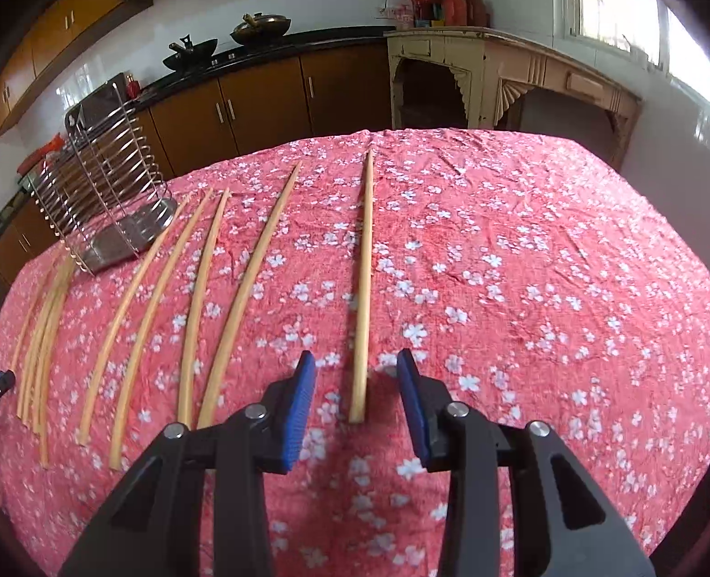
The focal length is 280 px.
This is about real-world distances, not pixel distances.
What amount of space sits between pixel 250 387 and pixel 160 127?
144.7 cm

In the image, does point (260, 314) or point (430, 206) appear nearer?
point (260, 314)

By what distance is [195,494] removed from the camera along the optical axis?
5.2 cm

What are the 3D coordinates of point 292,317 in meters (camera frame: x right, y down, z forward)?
(-0.034, 0.016, 0.149)

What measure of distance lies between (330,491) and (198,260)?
0.588 ft

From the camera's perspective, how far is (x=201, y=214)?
22.9 centimetres

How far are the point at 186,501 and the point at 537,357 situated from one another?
0.159 metres

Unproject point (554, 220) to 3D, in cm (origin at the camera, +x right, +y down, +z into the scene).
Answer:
(17.3, -5.9, 19.3)

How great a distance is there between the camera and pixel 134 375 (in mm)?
126

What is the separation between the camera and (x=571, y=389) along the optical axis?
0.346 ft

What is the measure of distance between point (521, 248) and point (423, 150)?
17.3 cm

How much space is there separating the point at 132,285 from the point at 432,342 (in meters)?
0.223

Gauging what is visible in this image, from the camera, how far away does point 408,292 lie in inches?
6.10

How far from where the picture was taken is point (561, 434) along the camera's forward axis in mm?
92

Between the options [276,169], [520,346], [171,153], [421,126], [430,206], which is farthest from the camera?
[171,153]

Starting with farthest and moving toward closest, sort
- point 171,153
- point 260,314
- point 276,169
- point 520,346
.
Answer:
point 171,153 > point 276,169 > point 260,314 > point 520,346

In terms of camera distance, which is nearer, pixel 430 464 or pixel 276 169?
pixel 430 464

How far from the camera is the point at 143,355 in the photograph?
0.137m

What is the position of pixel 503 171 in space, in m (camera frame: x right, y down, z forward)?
(0.159, -0.126, 0.250)

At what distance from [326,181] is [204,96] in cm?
120.6

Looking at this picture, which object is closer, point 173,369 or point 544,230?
point 173,369

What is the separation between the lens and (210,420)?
111mm

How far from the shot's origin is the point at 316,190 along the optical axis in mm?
232
